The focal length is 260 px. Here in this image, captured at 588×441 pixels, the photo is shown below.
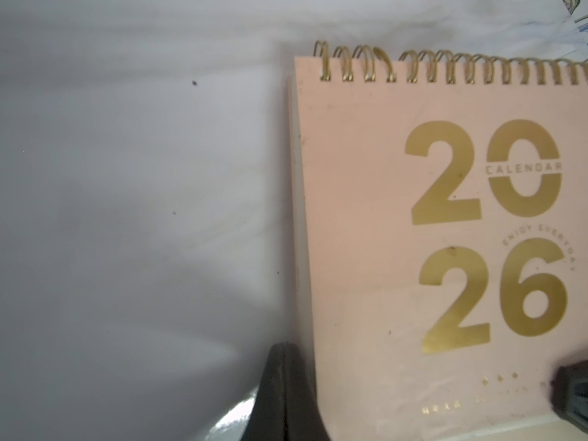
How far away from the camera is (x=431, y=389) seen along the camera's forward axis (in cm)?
10.3

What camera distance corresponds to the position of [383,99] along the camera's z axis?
9.0 cm

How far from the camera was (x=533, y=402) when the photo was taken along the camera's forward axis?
11.2 cm

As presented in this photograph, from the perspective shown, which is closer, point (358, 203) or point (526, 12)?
point (358, 203)

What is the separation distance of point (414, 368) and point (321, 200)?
0.231ft

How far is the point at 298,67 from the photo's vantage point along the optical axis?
0.290 feet

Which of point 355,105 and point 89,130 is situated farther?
point 355,105

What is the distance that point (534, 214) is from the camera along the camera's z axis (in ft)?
0.355

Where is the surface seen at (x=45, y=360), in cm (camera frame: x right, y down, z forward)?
(-6.0, 3.2, 6.1)

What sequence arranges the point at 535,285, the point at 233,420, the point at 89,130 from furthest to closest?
the point at 535,285, the point at 233,420, the point at 89,130

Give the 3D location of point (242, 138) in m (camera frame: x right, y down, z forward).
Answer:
(-0.018, -0.026, 0.086)

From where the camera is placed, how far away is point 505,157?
0.103m

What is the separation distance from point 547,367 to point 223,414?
5.23 inches

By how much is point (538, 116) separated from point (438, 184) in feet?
0.173

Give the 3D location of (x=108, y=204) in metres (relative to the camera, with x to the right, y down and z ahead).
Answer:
(-0.050, -0.004, 0.067)

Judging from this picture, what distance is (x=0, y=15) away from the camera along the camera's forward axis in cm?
5.5

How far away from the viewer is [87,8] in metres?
0.064

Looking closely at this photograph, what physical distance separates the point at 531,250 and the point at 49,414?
0.167 metres

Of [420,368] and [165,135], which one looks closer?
[165,135]

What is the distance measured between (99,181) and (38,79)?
25 mm

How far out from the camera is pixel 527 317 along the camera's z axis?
0.363 ft

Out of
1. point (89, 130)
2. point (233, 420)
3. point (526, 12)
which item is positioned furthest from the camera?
point (526, 12)
